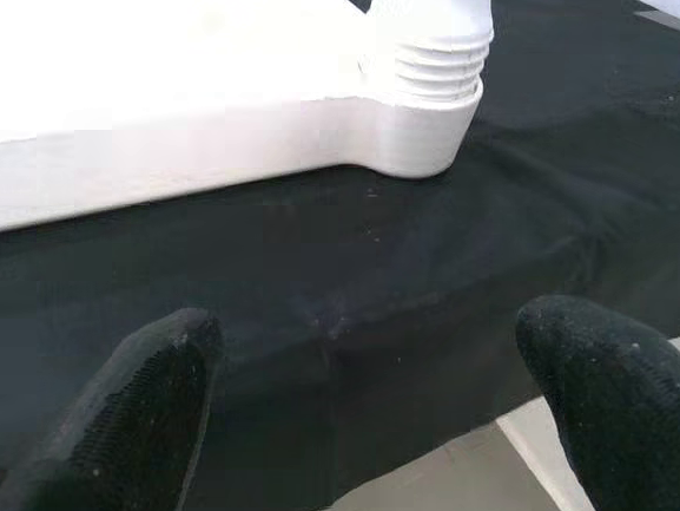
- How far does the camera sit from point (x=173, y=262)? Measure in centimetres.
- 17 cm.
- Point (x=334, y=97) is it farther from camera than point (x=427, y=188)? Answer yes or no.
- No.
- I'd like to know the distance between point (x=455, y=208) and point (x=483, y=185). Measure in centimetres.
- 2 cm.
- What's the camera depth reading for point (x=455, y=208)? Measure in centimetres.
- 20 cm.
